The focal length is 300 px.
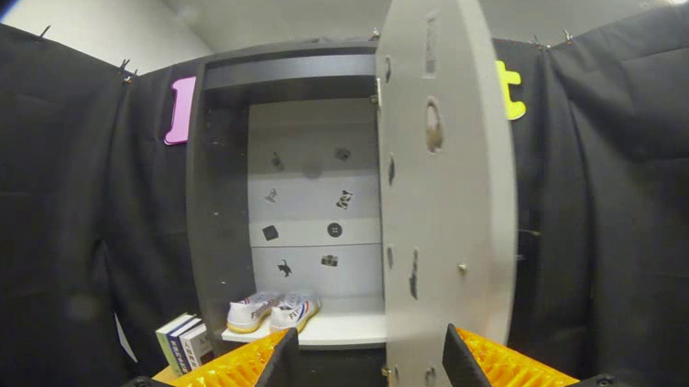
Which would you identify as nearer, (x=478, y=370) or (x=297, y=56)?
(x=478, y=370)

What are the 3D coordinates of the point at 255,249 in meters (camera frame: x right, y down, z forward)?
(-0.242, 0.167, 0.767)

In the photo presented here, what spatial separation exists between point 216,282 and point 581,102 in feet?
3.93

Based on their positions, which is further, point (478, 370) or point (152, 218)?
point (152, 218)

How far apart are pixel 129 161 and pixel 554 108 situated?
157.7cm

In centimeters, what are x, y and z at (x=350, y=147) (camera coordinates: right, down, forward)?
(1.4, -14.2, 80.3)

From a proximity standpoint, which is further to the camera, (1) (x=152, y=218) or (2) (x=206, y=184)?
(1) (x=152, y=218)

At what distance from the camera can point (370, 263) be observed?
76.0 centimetres

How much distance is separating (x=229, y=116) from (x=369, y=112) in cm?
37.7

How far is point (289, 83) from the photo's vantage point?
611 mm

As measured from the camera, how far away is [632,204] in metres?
0.54

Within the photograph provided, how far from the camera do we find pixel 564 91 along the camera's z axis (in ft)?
2.62

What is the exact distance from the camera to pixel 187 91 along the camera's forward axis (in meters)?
0.98

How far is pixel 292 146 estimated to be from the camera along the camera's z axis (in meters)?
0.81

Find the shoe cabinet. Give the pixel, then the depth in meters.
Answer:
[295, 176], 0.794 meters

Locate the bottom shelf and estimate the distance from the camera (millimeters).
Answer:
(350, 328), 539 millimeters

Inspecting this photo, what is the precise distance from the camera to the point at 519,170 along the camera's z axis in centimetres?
86.6

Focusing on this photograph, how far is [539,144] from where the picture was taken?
2.829ft

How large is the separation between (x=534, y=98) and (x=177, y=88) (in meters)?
1.35
